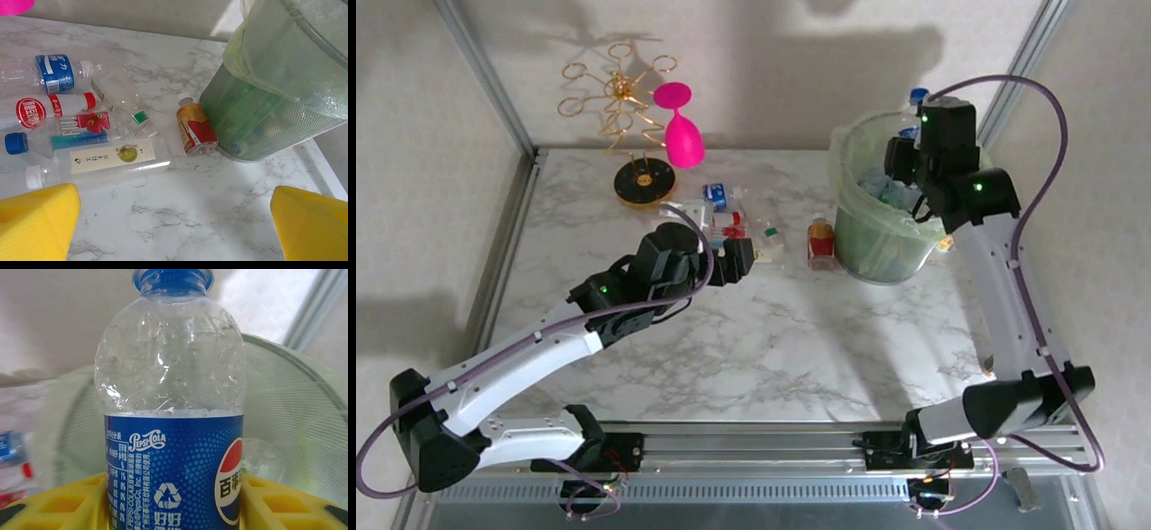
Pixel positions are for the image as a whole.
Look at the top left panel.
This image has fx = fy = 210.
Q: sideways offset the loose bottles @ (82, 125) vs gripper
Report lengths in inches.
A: left: 5.7 in
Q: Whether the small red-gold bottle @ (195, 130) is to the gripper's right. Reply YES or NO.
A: YES
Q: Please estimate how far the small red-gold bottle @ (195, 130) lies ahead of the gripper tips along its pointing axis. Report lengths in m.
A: approx. 0.278 m
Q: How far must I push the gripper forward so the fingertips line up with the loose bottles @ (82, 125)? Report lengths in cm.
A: approx. 21.6 cm
